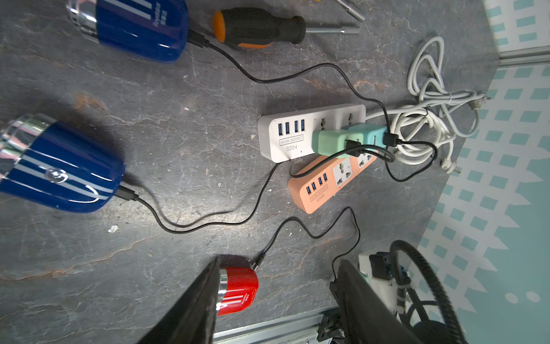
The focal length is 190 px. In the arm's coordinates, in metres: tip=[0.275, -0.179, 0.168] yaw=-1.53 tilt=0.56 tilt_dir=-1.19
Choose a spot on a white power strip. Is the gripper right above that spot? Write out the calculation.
White power strip: pixel (285, 130)
Where the gripper would land: (210, 179)
Offset right in the image ≈ 0.082 m
Offset up in the image ≈ 0.050 m
Image right, in the arm's axes = (cos(yaw), sin(yaw)) = (cos(-1.53), sin(-1.53)) = (0.041, -0.999)
Image up, in the arm's axes = (-sin(yaw), cos(yaw)) = (0.999, 0.041)
Move = offset right × image right + offset up × image up = 0.082 × (0.041, -0.999) + 0.050 × (0.999, 0.041) = (0.053, -0.080) m
Target = tip + move = (0.275, -0.179) + (0.053, -0.080) = (0.328, -0.259) m
Distance to move = √(0.053² + (-0.080)²) = 0.096 m
Lined up (within 0.02 m)? 0.096 ≥ 0.02, so no
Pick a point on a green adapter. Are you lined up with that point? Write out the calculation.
Green adapter: pixel (363, 133)
Where the gripper would land: (210, 179)
Offset right in the image ≈ 0.166 m
Offset up in the image ≈ 0.046 m
Image right, in the arm's axes = (cos(yaw), sin(yaw)) = (cos(-1.53), sin(-1.53)) = (0.041, -0.999)
Image up, in the arm's axes = (-sin(yaw), cos(yaw)) = (0.999, 0.041)
Move = offset right × image right + offset up × image up = 0.166 × (0.041, -0.999) + 0.046 × (0.999, 0.041) = (0.053, -0.164) m
Target = tip + move = (0.275, -0.179) + (0.053, -0.164) = (0.328, -0.343) m
Distance to move = √(0.053² + (-0.164)²) = 0.172 m
Lined up (within 0.02 m)? 0.172 ≥ 0.02, so no
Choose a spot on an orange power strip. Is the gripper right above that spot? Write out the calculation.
Orange power strip: pixel (312, 189)
Where the gripper would land: (210, 179)
Offset right in the image ≈ 0.127 m
Offset up in the image ≈ -0.028 m
Image right, in the arm's axes = (cos(yaw), sin(yaw)) = (cos(-1.53), sin(-1.53)) = (0.041, -0.999)
Image up, in the arm's axes = (-sin(yaw), cos(yaw)) = (0.999, 0.041)
Move = offset right × image right + offset up × image up = 0.127 × (0.041, -0.999) + (-0.028) × (0.999, 0.041) = (-0.023, -0.128) m
Target = tip + move = (0.275, -0.179) + (-0.023, -0.128) = (0.252, -0.307) m
Distance to move = √((-0.023)² + (-0.128)²) = 0.130 m
Lined up (within 0.02 m)? 0.130 ≥ 0.02, so no
